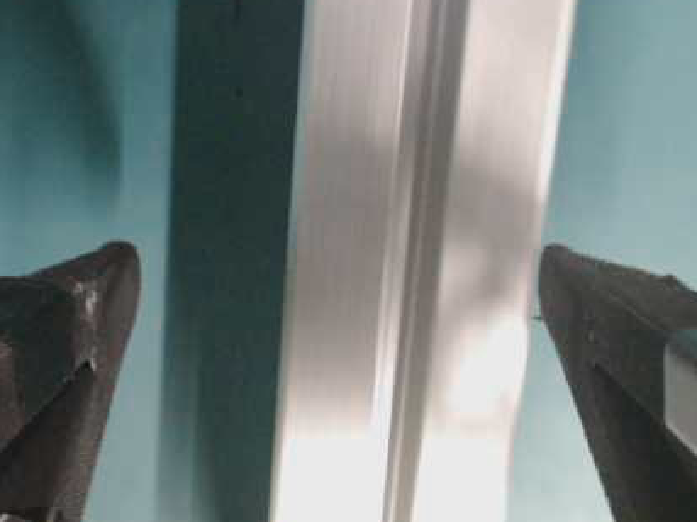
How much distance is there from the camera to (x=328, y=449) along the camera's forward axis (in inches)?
5.30

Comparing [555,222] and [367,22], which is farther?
[555,222]

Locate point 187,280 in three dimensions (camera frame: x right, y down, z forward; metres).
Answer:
(-0.026, 0.003, 0.172)

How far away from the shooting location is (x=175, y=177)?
167 mm

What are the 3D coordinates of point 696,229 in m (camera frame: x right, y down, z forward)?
(0.057, -0.005, 0.175)

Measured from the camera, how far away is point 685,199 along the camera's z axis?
174 millimetres

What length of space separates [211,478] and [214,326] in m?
0.03

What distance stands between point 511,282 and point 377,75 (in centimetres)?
3.7

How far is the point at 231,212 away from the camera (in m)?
0.17

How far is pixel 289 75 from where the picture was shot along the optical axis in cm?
16.3

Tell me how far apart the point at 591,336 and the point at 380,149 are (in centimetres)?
3.6

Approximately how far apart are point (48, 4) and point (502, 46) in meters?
0.07

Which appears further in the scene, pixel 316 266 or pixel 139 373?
pixel 139 373

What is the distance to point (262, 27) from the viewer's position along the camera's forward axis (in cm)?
16.2

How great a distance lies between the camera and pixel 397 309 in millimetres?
134

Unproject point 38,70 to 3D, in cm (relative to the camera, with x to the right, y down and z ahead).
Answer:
(-4.7, -2.9, 16.3)

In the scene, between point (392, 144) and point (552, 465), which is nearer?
point (392, 144)

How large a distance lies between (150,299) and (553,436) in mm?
71

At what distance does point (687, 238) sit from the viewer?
0.577ft

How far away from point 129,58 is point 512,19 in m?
0.06

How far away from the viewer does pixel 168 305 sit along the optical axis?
173mm
